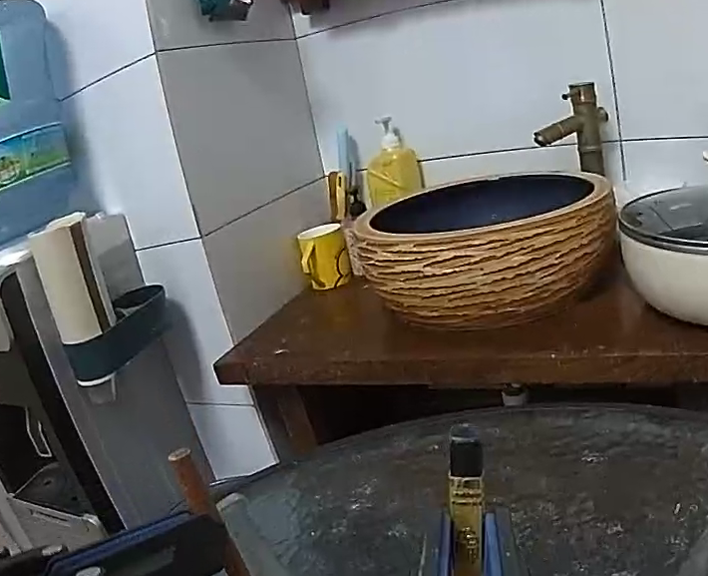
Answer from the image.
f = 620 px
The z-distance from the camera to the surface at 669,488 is 429mm.
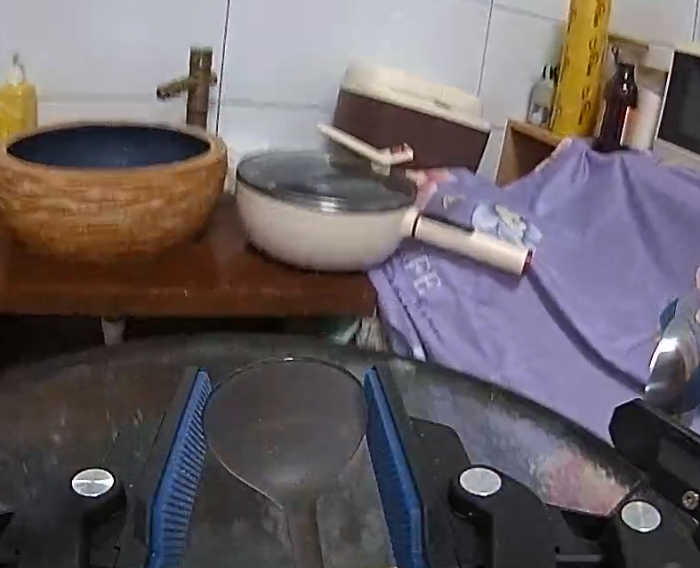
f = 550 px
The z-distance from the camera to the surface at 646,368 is 704mm.
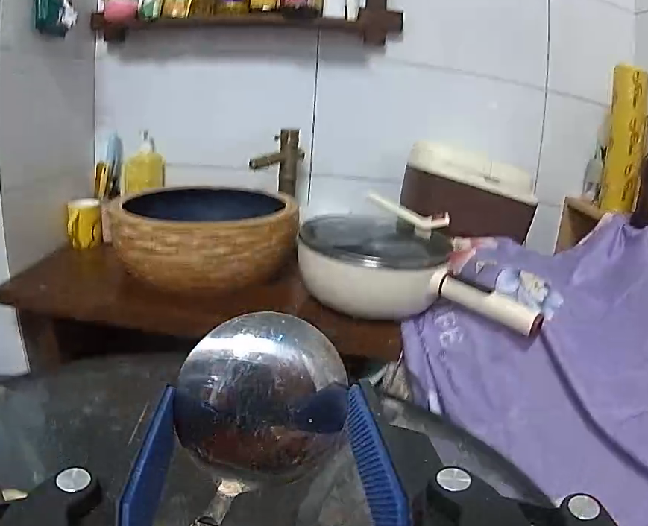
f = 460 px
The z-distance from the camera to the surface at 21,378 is 509mm.
